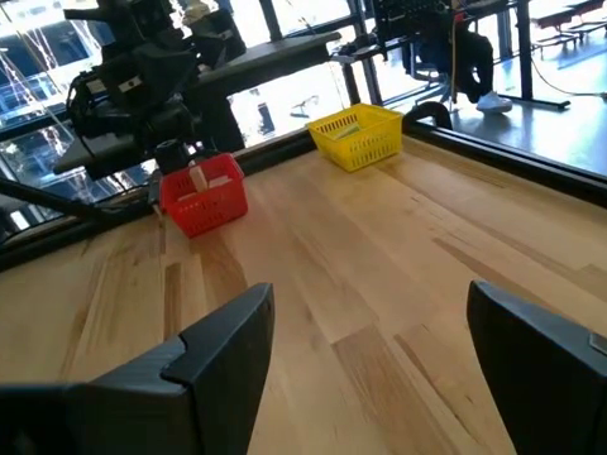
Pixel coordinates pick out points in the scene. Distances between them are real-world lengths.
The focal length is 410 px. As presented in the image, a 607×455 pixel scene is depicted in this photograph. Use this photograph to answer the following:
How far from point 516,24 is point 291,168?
315.9 cm

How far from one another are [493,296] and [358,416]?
193mm

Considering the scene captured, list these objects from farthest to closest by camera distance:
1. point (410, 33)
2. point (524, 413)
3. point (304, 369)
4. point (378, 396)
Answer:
point (410, 33) > point (304, 369) > point (378, 396) > point (524, 413)

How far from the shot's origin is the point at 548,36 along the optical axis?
3.72m

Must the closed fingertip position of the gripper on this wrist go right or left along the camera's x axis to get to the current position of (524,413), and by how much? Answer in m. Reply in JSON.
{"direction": "right", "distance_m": 0.024}

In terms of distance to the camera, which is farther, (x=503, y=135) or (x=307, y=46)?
(x=503, y=135)

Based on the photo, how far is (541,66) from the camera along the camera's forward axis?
3.58m

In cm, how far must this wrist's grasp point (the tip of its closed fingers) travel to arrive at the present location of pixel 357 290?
26.1

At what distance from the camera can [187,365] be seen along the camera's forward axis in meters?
0.07

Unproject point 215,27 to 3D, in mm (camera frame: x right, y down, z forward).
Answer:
(-116, -267, 558)

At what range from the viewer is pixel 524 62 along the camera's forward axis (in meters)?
3.06

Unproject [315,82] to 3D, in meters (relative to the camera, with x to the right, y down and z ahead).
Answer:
(0.100, -1.113, 3.167)

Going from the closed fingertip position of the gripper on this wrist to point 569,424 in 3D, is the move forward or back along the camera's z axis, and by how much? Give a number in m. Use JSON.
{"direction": "back", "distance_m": 0.044}

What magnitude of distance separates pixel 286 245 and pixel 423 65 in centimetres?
279.1

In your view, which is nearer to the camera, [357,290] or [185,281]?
[357,290]

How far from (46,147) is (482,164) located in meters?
3.41

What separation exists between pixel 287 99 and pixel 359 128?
2.58 meters

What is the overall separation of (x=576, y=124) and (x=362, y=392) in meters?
2.97

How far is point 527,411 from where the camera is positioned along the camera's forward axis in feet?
0.25

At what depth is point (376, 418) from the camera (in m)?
0.25

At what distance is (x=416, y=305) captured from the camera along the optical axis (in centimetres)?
32.4

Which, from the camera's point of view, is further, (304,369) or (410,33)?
(410,33)

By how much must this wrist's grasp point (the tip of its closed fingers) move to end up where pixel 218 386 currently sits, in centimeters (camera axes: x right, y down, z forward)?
(-3.4, 0.8, -3.7)

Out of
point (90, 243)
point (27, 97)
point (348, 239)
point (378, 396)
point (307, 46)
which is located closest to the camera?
point (378, 396)

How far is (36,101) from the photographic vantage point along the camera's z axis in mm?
3015

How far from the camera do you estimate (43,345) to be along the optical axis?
447mm

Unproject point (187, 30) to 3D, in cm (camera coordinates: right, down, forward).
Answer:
(-15.7, -27.0, 57.7)
